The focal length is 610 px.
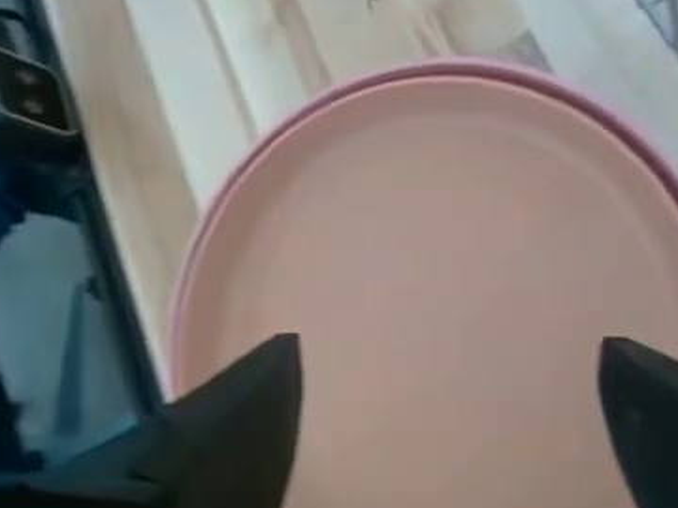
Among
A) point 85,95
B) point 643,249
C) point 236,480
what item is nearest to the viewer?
point 236,480

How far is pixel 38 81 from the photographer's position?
32.8cm

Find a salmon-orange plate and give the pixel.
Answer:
(449, 277)

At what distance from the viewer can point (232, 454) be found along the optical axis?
0.08 metres

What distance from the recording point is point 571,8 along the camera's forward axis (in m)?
0.24

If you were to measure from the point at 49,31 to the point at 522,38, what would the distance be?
0.889 ft

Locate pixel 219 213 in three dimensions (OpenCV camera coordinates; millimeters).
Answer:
(-44, -15, 234)

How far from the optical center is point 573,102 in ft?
0.61

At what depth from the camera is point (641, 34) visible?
0.23 meters

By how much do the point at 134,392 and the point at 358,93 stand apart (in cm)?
18.7

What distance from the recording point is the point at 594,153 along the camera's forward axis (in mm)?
182

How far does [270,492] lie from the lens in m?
0.09

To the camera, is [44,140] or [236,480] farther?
[44,140]

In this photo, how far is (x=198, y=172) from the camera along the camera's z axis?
1.017 feet

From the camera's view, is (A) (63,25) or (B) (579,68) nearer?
(B) (579,68)

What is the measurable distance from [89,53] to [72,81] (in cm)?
1.8

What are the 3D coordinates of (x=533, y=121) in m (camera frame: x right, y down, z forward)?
(0.063, -0.043, 0.193)
